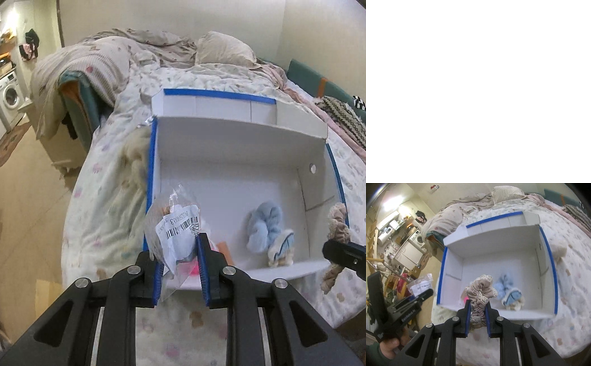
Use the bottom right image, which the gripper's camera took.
> Find the distance between the beige scrunchie near (481, 293) and the camera. I need it in m. Round it. Just the number.
0.11
> Find the distance between the spot at pixel (484, 290) and the camera. I need it in m. Round it. Just the number.
0.12
> Find the distance between the spot at pixel (498, 300) and the camera. I need it in m. Round it. Just the number.
0.29
